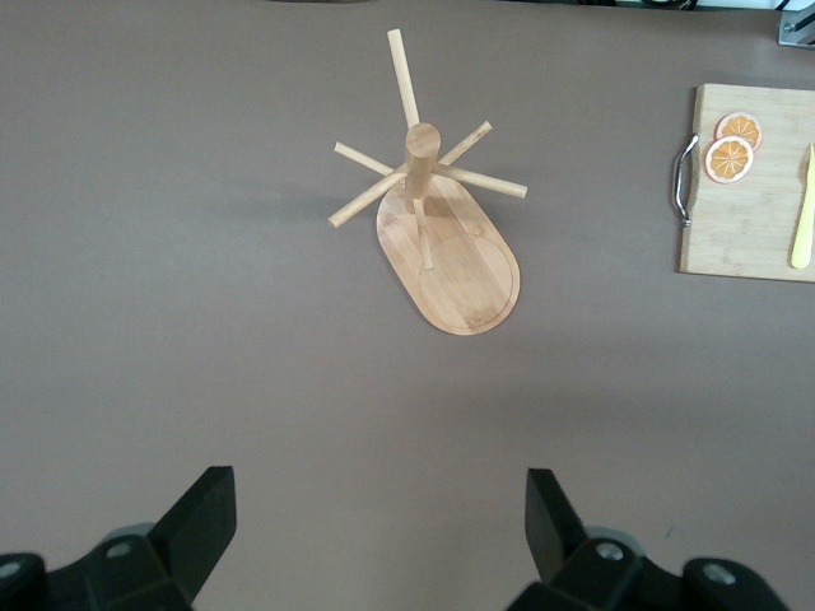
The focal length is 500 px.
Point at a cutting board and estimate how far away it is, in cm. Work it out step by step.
Position in the image: (740, 234)
Endpoints: (747, 276), (761, 88)
Apparent size = sqrt((761 - 747)^2 + (276 - 88)^2) = 189 px
Actual size ≈ 23.7 cm
Distance = focal length * actual size / apparent size = 500 * 23.7 / 189 = 62.7 cm
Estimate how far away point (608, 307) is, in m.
0.644
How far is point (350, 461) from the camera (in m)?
0.647
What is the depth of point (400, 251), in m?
0.623
